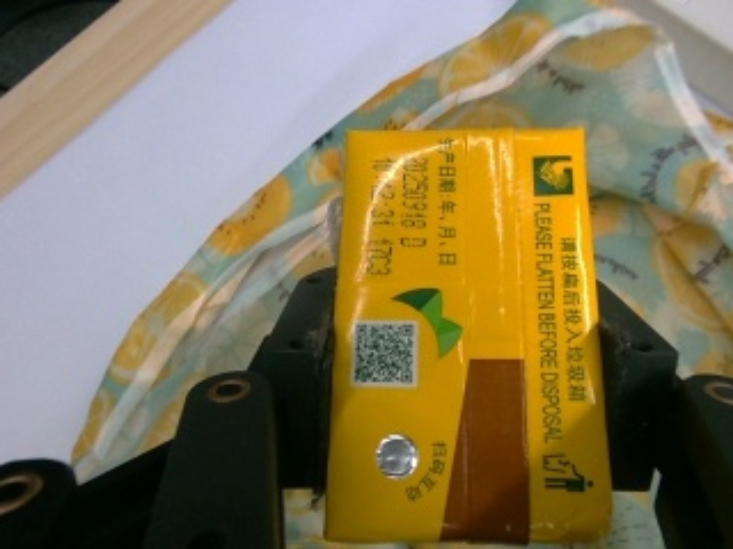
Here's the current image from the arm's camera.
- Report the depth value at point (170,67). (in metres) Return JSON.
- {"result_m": 0.299}
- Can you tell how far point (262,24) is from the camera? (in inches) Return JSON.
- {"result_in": 11.8}
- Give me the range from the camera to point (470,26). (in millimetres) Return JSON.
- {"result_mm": 274}
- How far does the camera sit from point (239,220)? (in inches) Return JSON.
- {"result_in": 9.0}
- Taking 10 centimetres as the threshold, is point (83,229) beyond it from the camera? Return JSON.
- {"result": true}
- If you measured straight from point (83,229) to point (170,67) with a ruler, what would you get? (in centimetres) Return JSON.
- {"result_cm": 10.8}
